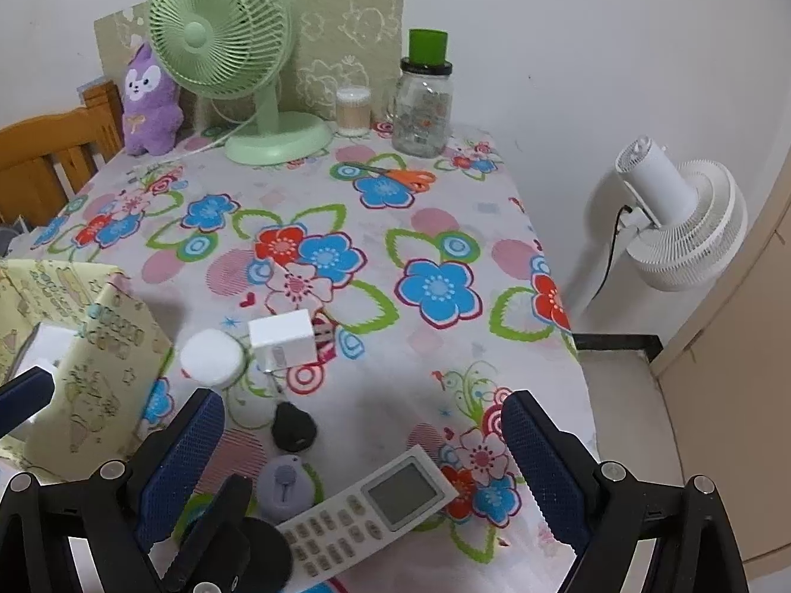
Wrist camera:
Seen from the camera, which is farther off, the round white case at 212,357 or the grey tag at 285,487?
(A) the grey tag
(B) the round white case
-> B
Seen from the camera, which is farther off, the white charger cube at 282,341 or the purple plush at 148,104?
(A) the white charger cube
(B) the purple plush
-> B
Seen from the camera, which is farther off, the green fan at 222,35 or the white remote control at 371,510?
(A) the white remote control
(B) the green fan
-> B
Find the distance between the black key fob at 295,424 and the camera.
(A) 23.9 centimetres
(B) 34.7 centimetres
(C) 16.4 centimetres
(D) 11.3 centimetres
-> A
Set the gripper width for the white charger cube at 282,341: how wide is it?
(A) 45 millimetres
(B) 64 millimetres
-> A
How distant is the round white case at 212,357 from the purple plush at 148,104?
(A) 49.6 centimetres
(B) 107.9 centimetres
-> A
